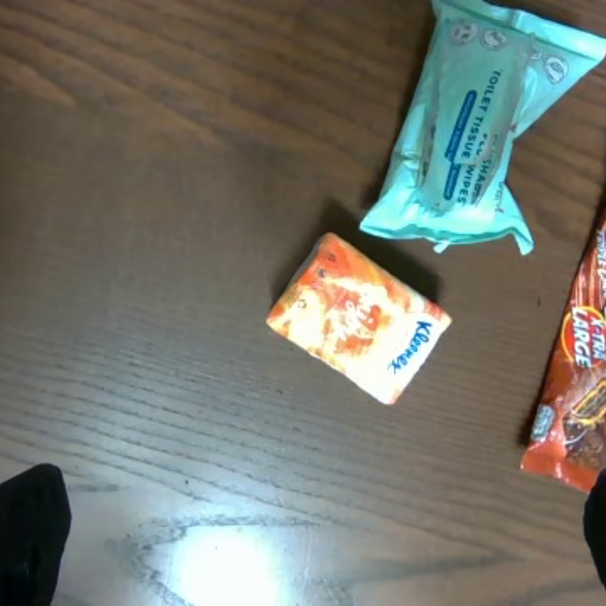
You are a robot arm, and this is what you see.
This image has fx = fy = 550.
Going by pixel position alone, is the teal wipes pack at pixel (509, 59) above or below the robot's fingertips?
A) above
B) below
A) above
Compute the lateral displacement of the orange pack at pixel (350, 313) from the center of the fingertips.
right by 1.3cm
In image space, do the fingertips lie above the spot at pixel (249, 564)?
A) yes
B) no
A) yes
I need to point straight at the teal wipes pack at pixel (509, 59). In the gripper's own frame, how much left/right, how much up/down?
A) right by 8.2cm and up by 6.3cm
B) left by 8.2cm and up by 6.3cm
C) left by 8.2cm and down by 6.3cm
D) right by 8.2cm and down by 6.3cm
A) right by 8.2cm and up by 6.3cm
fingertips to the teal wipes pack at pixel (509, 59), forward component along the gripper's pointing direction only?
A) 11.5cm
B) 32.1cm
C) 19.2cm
C) 19.2cm
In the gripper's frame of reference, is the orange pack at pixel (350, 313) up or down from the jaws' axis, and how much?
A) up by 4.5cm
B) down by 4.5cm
B) down by 4.5cm
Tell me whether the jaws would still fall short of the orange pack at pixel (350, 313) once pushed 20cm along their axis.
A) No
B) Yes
A) No
